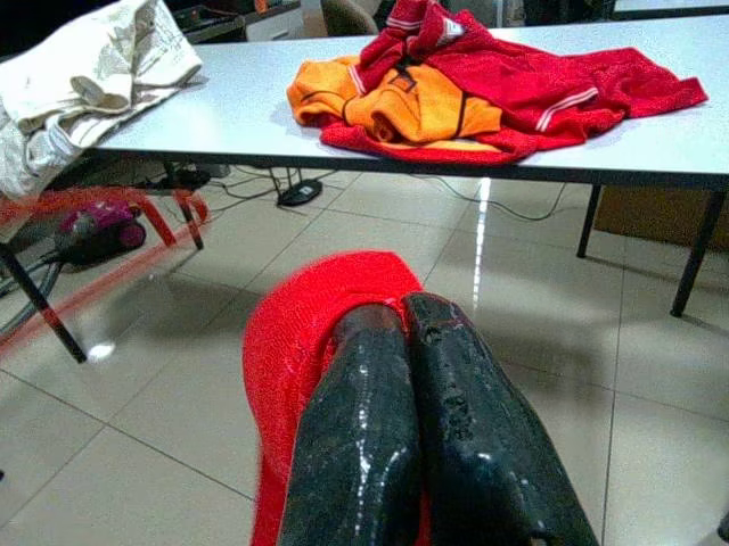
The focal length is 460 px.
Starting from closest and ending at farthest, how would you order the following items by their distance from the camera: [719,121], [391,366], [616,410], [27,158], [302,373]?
1. [391,366]
2. [302,373]
3. [719,121]
4. [27,158]
5. [616,410]

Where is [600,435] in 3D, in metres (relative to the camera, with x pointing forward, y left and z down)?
(0.940, -0.486, 0.342)

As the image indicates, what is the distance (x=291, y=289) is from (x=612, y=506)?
963 mm

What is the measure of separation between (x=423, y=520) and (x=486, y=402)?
0.017 meters

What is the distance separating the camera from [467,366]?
2.62 inches

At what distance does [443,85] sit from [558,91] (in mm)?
132

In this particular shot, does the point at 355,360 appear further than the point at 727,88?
No

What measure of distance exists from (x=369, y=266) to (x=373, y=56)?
1.826 feet

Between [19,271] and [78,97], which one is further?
[19,271]

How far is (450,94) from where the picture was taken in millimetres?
548

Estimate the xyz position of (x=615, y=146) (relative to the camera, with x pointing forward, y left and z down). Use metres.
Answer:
(0.475, -0.261, -0.127)

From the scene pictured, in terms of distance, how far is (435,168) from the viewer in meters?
0.517

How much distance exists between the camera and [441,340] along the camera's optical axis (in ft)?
0.237

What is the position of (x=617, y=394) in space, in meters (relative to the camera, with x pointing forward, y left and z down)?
(1.007, -0.558, 0.276)

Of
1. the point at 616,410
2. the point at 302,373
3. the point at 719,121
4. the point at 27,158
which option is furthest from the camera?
the point at 616,410

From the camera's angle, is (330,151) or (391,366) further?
(330,151)

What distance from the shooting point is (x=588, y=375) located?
105.5cm

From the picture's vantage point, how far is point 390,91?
1.778 feet

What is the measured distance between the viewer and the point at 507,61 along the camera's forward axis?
1.923ft

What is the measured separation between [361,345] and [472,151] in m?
0.461

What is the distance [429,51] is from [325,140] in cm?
17.8

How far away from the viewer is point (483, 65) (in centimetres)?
57.1

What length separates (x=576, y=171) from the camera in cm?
45.3
